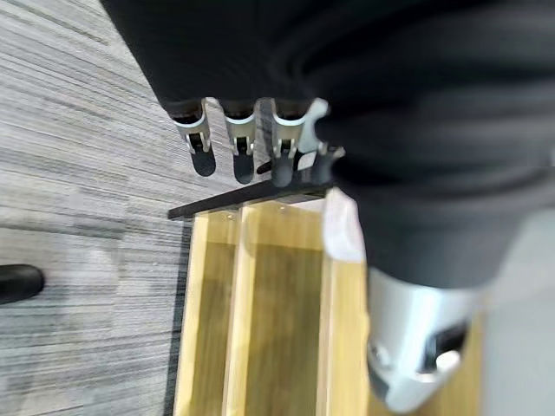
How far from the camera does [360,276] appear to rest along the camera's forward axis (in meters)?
0.401

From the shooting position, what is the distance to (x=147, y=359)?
2.059 ft

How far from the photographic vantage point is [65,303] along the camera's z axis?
0.533 m

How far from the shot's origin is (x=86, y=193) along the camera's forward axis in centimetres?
56.6

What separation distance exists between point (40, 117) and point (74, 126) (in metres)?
0.054

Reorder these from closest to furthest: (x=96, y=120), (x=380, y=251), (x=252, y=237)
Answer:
1. (x=380, y=251)
2. (x=252, y=237)
3. (x=96, y=120)

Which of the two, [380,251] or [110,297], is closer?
[380,251]

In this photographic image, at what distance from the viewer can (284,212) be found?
52.8 centimetres

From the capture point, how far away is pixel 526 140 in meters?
0.044

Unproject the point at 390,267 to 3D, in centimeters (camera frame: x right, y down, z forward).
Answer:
(2.3, 0.9, 6.1)

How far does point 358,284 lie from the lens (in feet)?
1.304

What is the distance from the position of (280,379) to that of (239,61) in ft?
1.765

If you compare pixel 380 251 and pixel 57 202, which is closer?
pixel 380 251

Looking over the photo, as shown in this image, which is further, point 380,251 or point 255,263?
point 255,263

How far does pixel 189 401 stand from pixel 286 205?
1.522ft

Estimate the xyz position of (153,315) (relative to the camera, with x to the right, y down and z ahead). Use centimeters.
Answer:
(-31.0, 21.1, 64.0)

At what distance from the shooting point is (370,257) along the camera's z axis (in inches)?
2.60

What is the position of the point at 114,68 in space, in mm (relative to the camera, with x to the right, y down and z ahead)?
(-386, -354, 610)

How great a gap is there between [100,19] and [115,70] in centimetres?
11.2

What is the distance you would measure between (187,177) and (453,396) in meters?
0.695

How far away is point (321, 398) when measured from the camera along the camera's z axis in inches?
13.58

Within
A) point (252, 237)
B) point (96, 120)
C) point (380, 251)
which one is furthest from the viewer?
point (96, 120)

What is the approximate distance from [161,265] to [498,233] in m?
0.702
